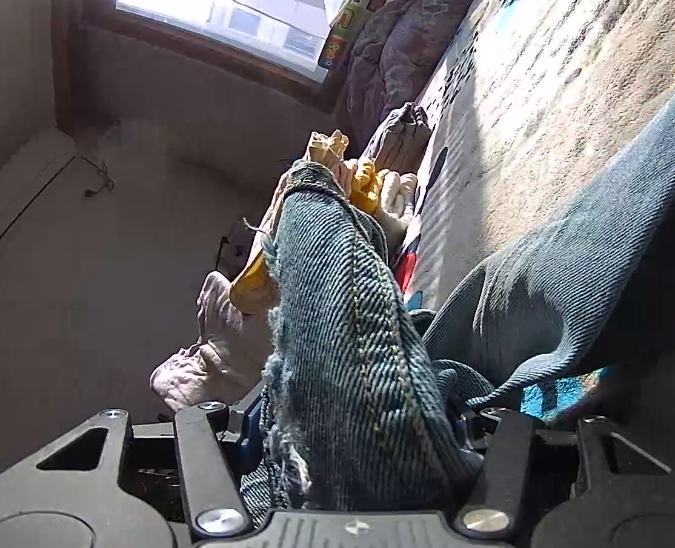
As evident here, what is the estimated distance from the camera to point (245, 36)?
6.390 feet

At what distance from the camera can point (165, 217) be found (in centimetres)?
239.1

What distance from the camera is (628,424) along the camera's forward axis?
0.12 meters

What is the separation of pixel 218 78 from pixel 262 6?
47.0cm

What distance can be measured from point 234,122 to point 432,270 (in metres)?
2.17

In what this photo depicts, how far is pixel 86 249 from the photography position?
2.15m

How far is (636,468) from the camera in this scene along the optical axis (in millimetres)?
67

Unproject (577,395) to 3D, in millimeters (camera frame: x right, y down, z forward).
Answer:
(90, 45, 148)

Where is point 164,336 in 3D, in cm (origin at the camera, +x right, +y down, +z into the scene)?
(-83.1, 29.8, 204.3)

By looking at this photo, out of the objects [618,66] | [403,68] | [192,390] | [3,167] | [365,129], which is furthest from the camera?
[3,167]

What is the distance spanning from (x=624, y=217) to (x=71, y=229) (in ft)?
8.50

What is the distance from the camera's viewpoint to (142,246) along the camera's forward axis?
7.412 ft

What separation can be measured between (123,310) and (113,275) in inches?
8.41

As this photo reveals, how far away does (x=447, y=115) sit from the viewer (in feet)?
2.25

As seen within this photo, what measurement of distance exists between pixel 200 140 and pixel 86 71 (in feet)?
2.95

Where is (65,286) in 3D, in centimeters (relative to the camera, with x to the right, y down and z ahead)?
(-138.8, 5.5, 200.1)

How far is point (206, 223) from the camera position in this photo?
2.44m

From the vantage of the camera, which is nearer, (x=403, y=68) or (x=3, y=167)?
(x=403, y=68)

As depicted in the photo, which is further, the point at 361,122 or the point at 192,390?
the point at 361,122

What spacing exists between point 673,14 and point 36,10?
260.9cm

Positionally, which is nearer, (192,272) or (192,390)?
(192,390)

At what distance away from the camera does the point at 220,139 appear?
7.953 feet

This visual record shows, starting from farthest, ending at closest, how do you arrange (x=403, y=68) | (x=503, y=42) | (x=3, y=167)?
(x=3, y=167) > (x=403, y=68) > (x=503, y=42)
